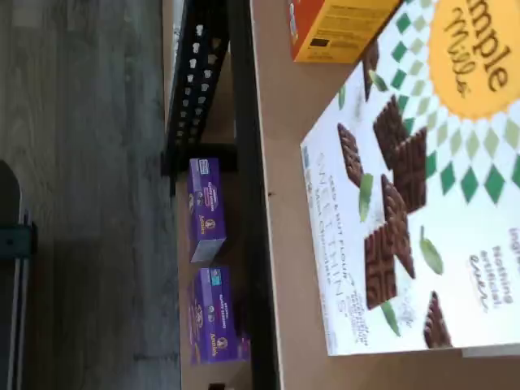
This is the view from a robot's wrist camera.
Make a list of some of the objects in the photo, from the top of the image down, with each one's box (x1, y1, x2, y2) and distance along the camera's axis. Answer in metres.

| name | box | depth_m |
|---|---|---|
| white Simple Mills box | [301, 0, 520, 355] | 0.201 |
| orange box | [288, 0, 401, 63] | 0.332 |
| purple Annie's box | [188, 158, 226, 262] | 0.768 |
| purple Annie's box | [188, 267, 249, 364] | 0.720 |

